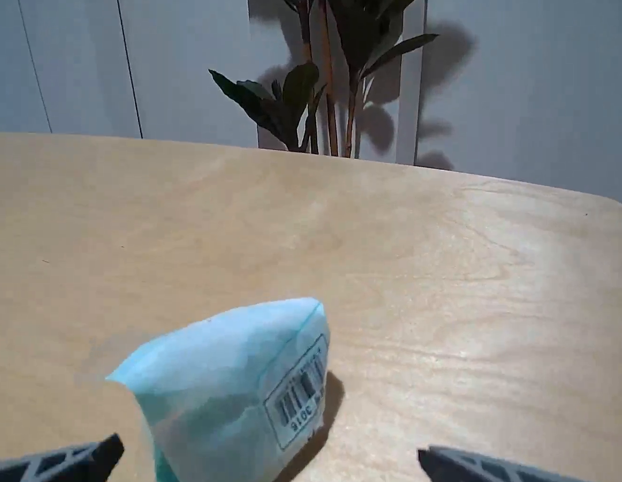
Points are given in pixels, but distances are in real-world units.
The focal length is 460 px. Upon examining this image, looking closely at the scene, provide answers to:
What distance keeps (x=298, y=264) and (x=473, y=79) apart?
134.4cm

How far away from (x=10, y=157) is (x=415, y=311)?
56.3 cm

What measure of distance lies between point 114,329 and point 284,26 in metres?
1.39

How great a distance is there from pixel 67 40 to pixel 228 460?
2.23 metres

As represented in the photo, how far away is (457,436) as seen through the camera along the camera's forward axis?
0.15 metres

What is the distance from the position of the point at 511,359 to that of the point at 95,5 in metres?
2.16

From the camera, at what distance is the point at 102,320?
224 millimetres

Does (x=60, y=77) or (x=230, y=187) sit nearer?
(x=230, y=187)

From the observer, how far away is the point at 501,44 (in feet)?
4.41

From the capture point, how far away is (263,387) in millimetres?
120

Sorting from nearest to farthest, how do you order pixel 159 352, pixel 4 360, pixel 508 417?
pixel 159 352 < pixel 508 417 < pixel 4 360

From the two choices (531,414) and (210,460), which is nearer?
(210,460)

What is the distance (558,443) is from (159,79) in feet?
6.92

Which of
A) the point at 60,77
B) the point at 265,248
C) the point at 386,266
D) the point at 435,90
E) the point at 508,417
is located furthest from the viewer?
the point at 60,77

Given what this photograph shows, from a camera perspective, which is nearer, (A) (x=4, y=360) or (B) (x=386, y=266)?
(A) (x=4, y=360)

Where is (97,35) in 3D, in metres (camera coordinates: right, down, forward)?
(-0.871, -0.873, 1.874)

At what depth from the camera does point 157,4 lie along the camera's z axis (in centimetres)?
182.7

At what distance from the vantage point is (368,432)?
15.7cm

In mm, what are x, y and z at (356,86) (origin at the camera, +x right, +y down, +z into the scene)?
(129, -436, 1348)

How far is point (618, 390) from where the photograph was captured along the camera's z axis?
0.17 m

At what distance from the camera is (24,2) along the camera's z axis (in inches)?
75.37

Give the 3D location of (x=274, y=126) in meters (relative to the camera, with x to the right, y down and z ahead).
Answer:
(-0.098, -0.321, 1.322)

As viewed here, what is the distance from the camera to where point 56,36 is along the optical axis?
6.255ft
